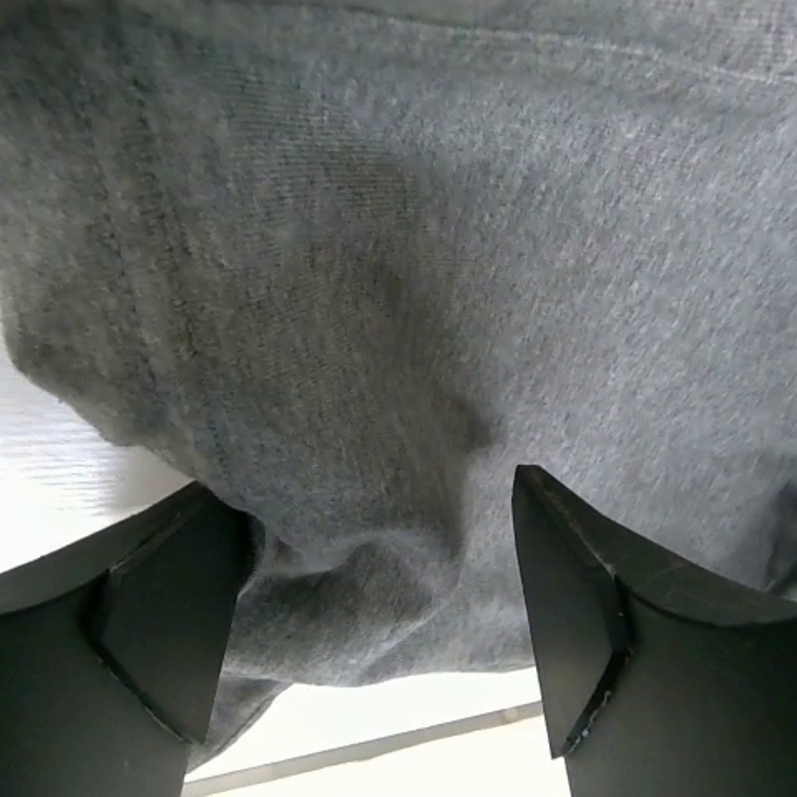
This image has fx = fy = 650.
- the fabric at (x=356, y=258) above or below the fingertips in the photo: above
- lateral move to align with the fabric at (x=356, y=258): 0.1 inches left
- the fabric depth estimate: 4.4 inches
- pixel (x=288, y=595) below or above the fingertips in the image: below
